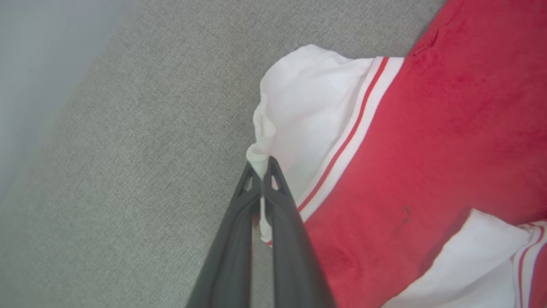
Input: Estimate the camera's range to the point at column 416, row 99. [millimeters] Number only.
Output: 159
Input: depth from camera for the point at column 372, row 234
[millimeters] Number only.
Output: 157
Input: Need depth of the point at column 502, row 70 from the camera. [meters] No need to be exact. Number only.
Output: 0.16
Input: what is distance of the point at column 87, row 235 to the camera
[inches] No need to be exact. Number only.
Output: 7
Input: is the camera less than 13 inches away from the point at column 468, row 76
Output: yes
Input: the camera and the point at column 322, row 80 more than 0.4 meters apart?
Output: no
